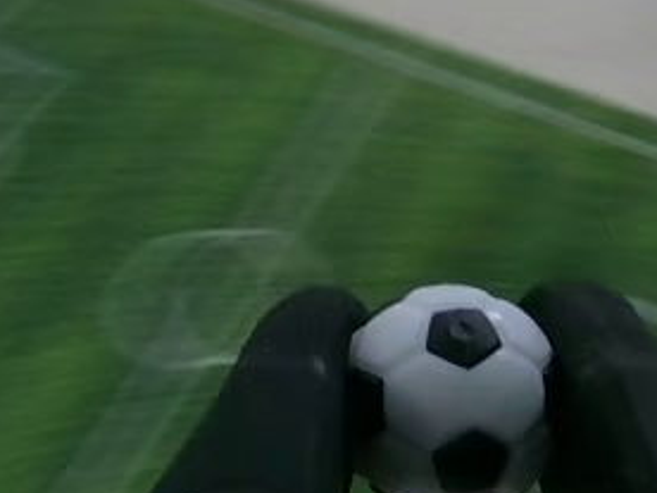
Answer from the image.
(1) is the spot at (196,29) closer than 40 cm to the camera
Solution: Yes.
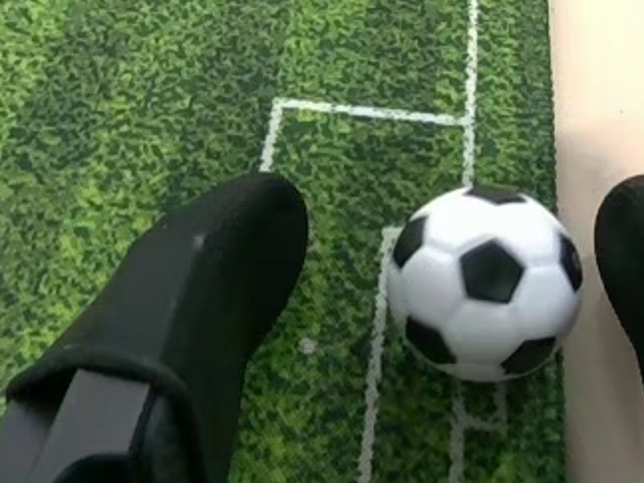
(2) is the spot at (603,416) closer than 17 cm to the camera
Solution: Yes.
